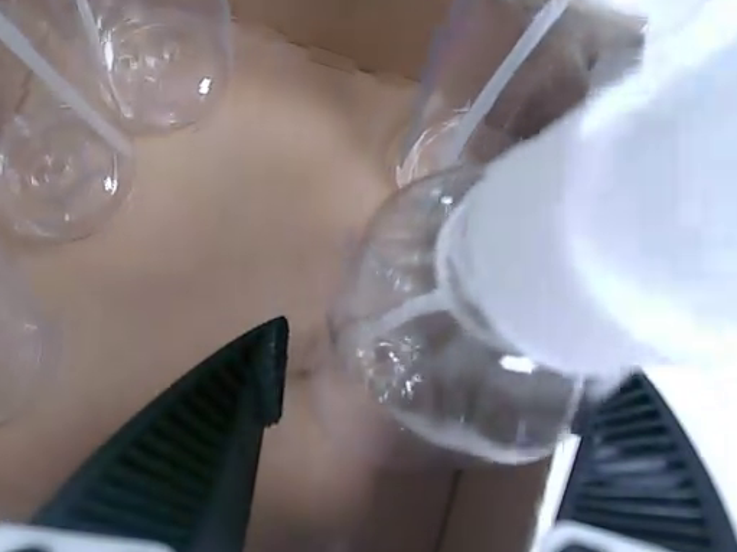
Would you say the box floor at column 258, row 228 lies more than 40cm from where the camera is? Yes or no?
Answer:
no
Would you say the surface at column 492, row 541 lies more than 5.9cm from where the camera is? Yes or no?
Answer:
yes
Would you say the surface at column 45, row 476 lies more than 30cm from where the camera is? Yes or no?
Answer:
no
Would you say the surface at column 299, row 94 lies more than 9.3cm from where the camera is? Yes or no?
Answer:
yes
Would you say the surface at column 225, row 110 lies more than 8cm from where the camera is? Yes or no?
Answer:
yes
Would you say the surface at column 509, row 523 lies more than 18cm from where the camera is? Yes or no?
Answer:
no
